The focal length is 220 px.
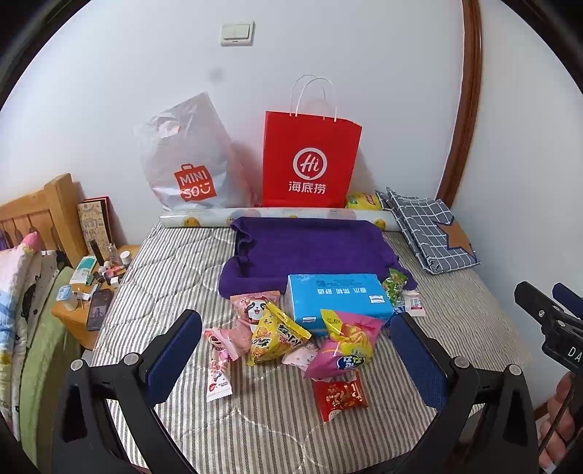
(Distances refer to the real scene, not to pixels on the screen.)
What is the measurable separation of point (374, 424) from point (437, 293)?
1.085 feet

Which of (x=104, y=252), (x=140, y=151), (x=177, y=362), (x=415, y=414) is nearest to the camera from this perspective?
(x=177, y=362)

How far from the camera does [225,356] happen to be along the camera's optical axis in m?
0.250

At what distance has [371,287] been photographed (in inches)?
13.41

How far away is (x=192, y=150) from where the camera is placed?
1.341ft

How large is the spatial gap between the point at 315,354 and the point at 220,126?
1.589 ft

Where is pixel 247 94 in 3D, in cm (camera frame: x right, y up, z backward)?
(-13.2, 41.8, -49.7)

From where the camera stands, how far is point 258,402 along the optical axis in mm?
231

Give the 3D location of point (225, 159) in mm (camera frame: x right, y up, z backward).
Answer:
(-158, 198, -455)

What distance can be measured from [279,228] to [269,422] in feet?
1.341

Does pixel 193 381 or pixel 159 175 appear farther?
pixel 159 175

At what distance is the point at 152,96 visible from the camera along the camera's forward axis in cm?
43.5

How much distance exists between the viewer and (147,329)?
0.284 meters

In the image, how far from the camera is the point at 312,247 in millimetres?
502

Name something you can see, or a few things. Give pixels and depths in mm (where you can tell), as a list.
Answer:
- cluttered wooden nightstand [91,292]
- pink-and-yellow bag [346,345]: 248 mm
- blue tissue pack [337,297]: 315 mm
- grey Miniso plastic bag [186,160]: 427 mm
- red packet [340,396]: 228 mm
- purple towel [310,252]: 485 mm

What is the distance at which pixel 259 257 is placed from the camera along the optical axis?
452 mm

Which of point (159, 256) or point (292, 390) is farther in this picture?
point (159, 256)

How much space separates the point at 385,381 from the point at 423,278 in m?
0.291
